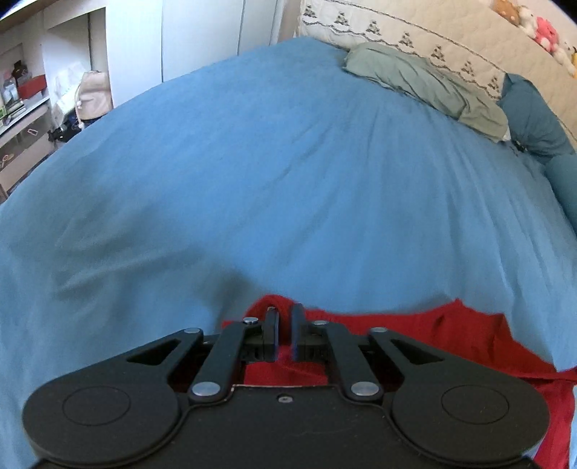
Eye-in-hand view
Input: The spot at [446, 171] farther than the spot at [471, 399] by? Give it in meters. Round it. Just the number.
Output: 0.37
Input: Need depth of the spot at [165, 328] from the camera. Give it in meters. Round it. Just the number.
Output: 0.18
Input: the spot at [454, 242] vs the spot at [271, 289], which is further away
Output: spot at [454, 242]
Input: Need depth of the spot at [340, 150] from the camera. Give it in meters. Round it. Just the number.
Output: 0.37
Input: the depth at the spot at [466, 208]? Give it in meters. Round it. Just the number.
Output: 0.35
